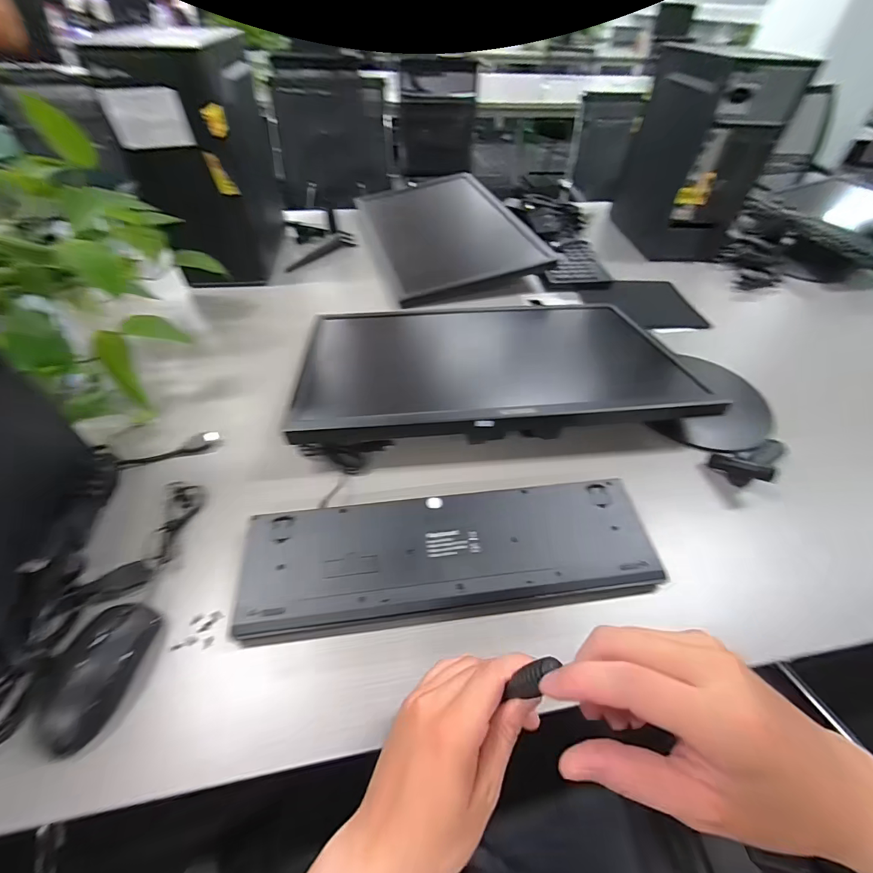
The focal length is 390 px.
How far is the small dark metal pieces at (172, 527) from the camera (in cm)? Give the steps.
Opposite edges: (183, 482), (161, 567)
Real span: about 9.8 cm
Span in pixels = sqrt((183 - 161)^2 + (567 - 482)^2) = 88 px
Depth = focal length * real span / span in pixels = 390 * 9.8 / 88 = 43.4 cm
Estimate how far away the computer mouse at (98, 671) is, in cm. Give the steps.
Opposite edges: (142, 603), (52, 756)
Real span: about 15.3 cm
Span in pixels = sqrt((142 - 52)^2 + (756 - 603)^2) = 178 px
Depth = focal length * real span / span in pixels = 390 * 15.3 / 178 = 33.5 cm
